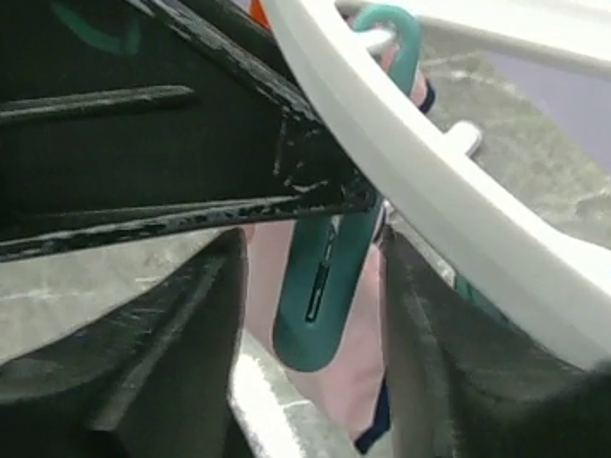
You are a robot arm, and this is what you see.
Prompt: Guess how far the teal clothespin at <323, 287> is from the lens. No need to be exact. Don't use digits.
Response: one hundred forty millimetres

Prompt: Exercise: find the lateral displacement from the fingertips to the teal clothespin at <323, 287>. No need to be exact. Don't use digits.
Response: three millimetres right

